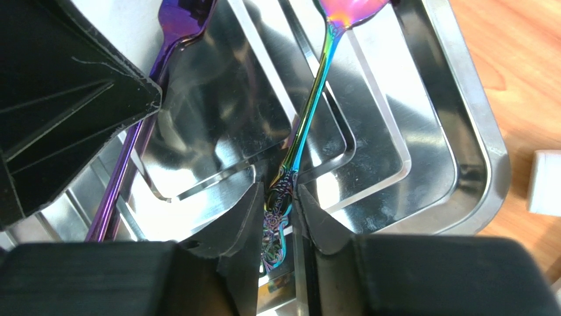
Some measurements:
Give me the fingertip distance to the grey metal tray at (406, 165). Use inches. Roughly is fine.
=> 3 inches
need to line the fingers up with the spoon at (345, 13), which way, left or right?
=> right
